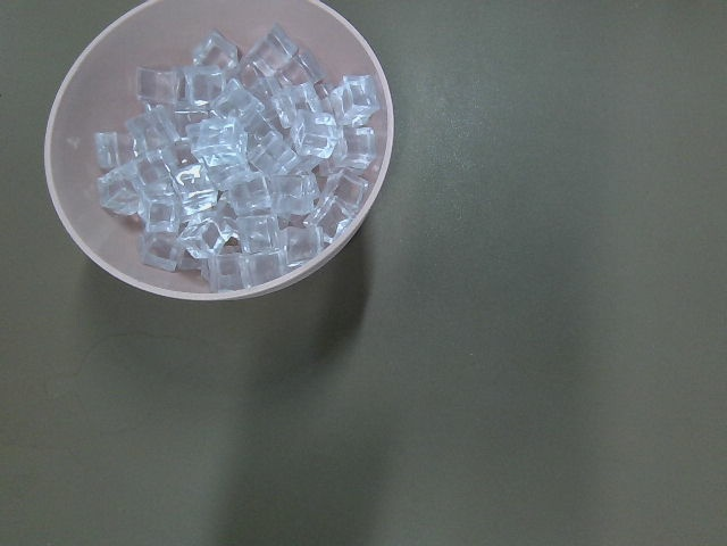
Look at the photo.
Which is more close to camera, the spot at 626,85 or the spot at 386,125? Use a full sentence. In the depth comparison of the spot at 626,85 and the spot at 386,125, the closer one is the spot at 386,125.
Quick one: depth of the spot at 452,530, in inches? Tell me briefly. The spot at 452,530 appears at a camera distance of 13.1in.
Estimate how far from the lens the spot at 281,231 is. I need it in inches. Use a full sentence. As far as I can tell, the spot at 281,231 is 12.6in from the camera.
